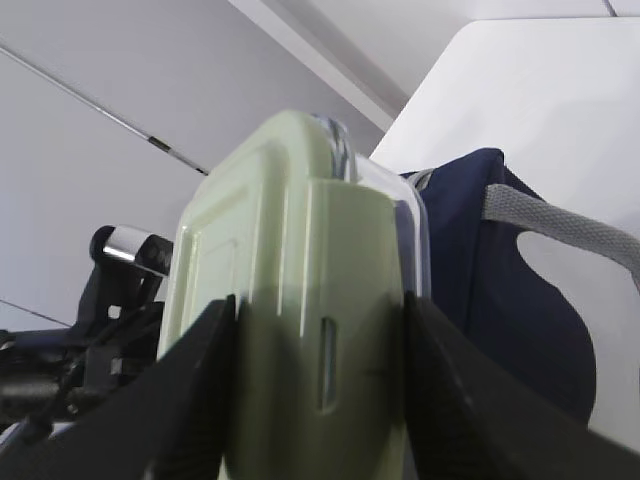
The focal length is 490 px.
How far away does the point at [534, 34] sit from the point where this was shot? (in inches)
23.6
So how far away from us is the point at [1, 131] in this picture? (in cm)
91.1
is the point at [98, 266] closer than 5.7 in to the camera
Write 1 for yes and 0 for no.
0
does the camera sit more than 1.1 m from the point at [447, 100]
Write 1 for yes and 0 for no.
0
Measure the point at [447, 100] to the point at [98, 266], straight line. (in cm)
50.8
